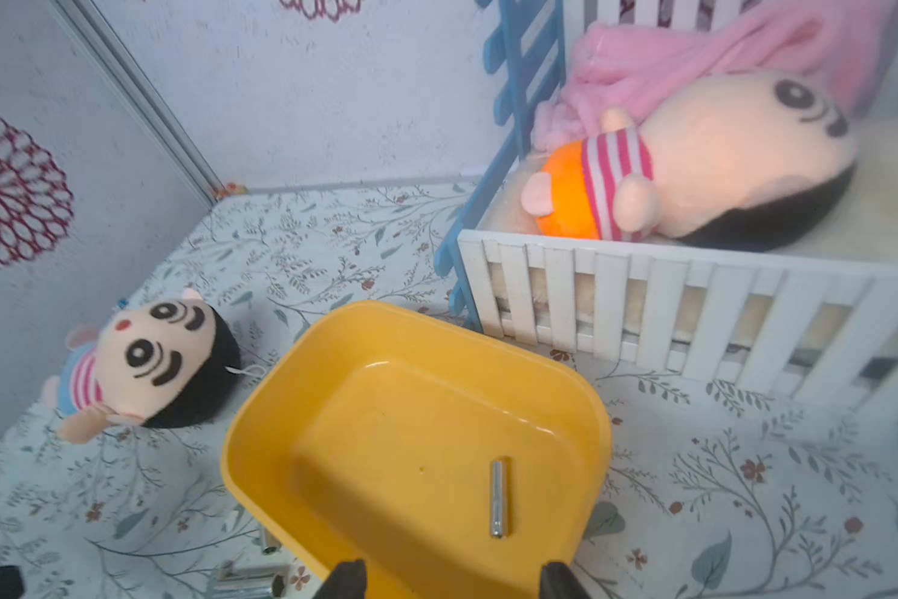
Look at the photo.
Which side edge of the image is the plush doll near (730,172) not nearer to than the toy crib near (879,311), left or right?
Right.
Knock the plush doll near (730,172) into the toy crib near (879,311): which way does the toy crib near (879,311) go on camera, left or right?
Right.
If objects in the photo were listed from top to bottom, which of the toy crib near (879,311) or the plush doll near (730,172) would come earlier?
The plush doll.
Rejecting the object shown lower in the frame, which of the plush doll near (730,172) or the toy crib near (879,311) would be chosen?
The plush doll.
